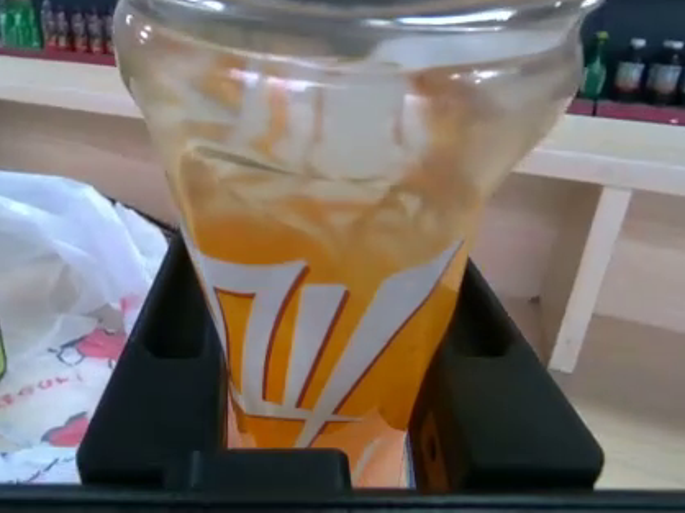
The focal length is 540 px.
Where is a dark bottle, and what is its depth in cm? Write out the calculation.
Pixel: (630, 69)
Edges: (630, 43), (630, 100)
Size in pixels = 100 − 43 = 57 px
Real size ≈ 17.0 cm
Distance from the camera = focal length × real size ÷ size in pixels = 540 × 17.0 ÷ 57 = 161.1 cm
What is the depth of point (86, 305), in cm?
45.0
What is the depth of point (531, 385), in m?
0.074
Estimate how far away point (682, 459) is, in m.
0.342
